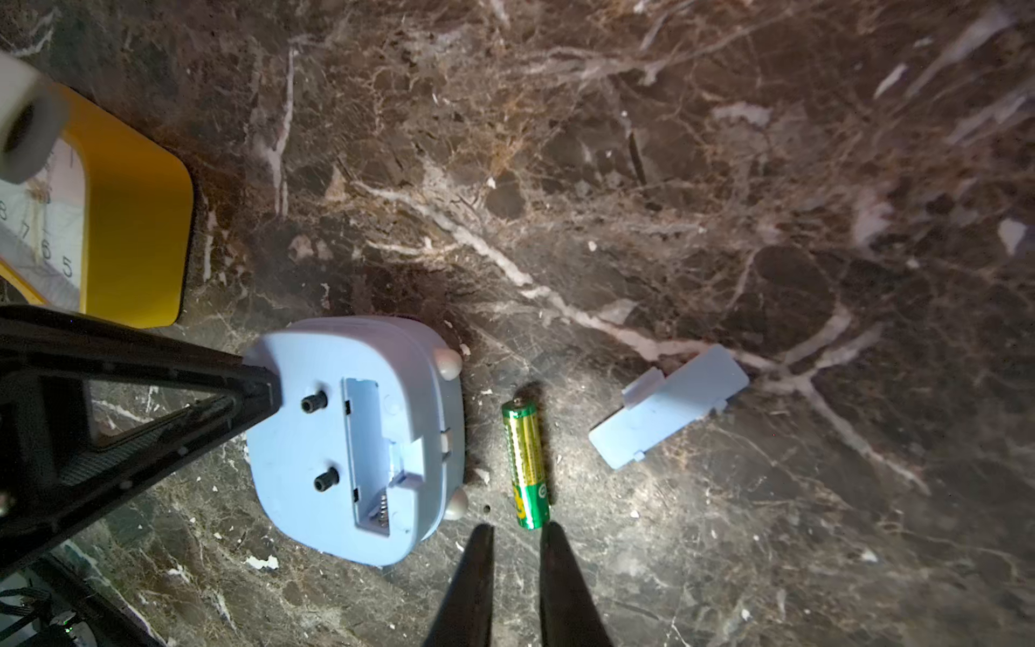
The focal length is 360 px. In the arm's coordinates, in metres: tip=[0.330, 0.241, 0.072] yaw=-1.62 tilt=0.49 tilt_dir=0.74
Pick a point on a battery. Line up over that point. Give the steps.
Battery: pixel (519, 410)
Where the gripper would land: (565, 447)
Offset right in the image: about -0.017 m
Offset up in the image: about 0.017 m
Image right, in the arm's axes = (cos(yaw), sin(yaw)) = (cos(-1.62), sin(-1.62)) = (-0.049, -0.999)
Image up, in the arm's axes = (-sin(yaw), cos(yaw)) = (0.999, -0.049)
Move = offset right * image right + offset up * image up = -0.017 * (-0.049, -0.999) + 0.017 * (0.999, -0.049) = (0.018, 0.016) m
Target = tip + move = (0.330, 0.241) + (0.018, 0.016) = (0.348, 0.257) m
Distance to move = sqrt(0.018^2 + 0.016^2) = 0.024 m
Lined up before moving (within 0.02 m)? 0.024 >= 0.02, so no
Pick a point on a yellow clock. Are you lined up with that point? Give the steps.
Yellow clock: pixel (95, 223)
Where the gripper would land: (565, 447)
Offset right in the image: about -0.220 m
Offset up in the image: about 0.087 m
Image right, in the arm's axes = (cos(yaw), sin(yaw)) = (cos(-1.62), sin(-1.62)) = (-0.049, -0.999)
Image up, in the arm's axes = (-sin(yaw), cos(yaw)) = (0.999, -0.049)
Move = offset right * image right + offset up * image up = -0.220 * (-0.049, -0.999) + 0.087 * (0.999, -0.049) = (0.098, 0.216) m
Target = tip + move = (0.330, 0.241) + (0.098, 0.216) = (0.428, 0.457) m
Distance to move = sqrt(0.098^2 + 0.216^2) = 0.237 m
Lined up (within 0.02 m)? 0.237 >= 0.02, so no
